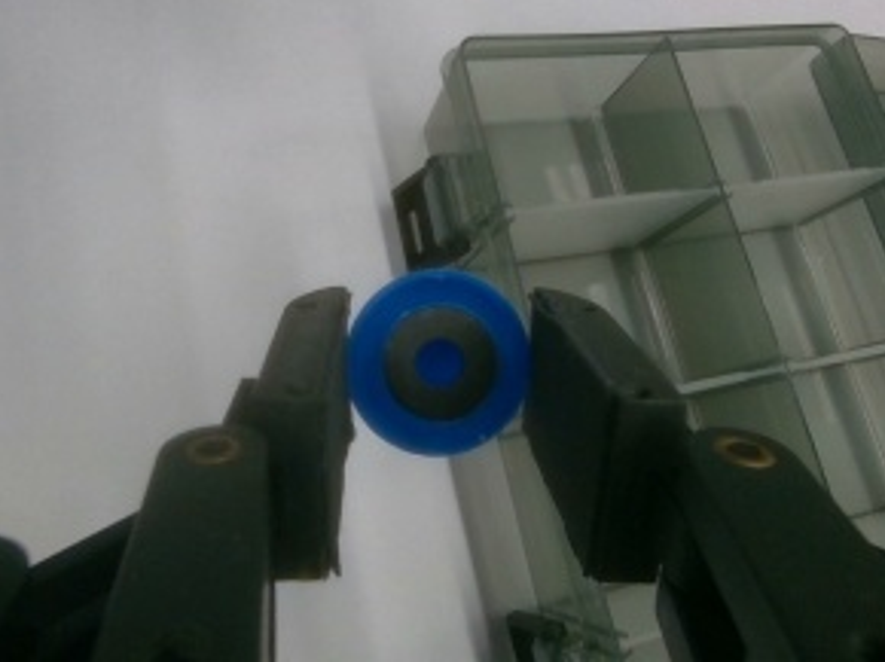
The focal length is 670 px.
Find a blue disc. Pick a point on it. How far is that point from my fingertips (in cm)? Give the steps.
Where the fingertips would meet: at (429, 334), depth ≈ 11.2 cm
Blue disc: at (428, 288), depth ≈ 8.6 cm
Forward = object depth − fingertip depth = 8.6 − 11.2 = -2.6 cm
Right of the fingertips ≈ -0.2 cm
Down from the fingertips ≈ -0.8 cm
Distance = √(forward² + right² + down²) = √((-2.6)² + (-0.2)² + (-0.8)²) = 2.7 cm
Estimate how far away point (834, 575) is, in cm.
5.0
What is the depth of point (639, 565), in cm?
7.3
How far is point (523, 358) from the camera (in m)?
0.087
